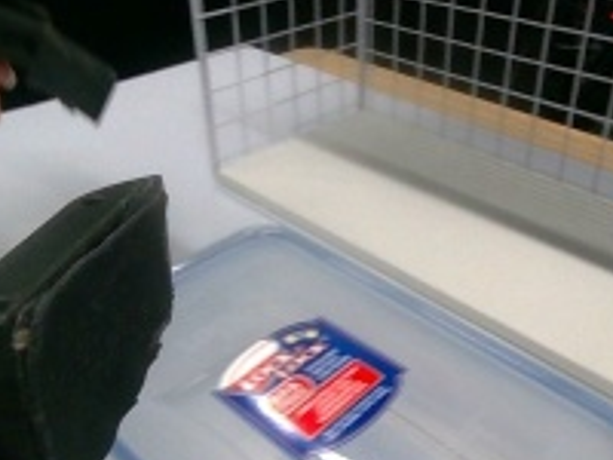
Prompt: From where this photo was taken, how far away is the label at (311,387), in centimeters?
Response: 22.5 cm

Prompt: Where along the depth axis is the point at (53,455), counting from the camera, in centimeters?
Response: 6.9 cm

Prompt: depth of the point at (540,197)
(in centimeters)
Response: 43.0 cm

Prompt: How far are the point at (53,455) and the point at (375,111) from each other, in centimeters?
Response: 51.1 cm

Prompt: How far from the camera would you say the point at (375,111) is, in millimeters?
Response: 559 mm

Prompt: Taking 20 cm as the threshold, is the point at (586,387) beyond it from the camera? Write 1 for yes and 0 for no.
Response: 1

